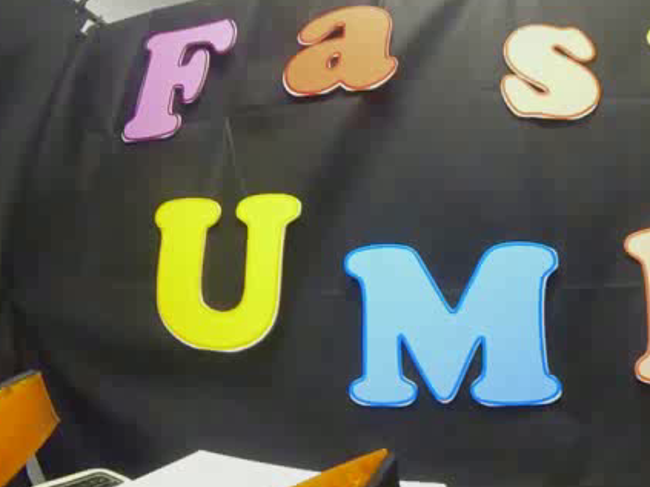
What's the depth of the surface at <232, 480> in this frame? 654 millimetres.
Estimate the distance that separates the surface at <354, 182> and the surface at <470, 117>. 246 millimetres.
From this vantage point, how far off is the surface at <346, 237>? 859 millimetres.
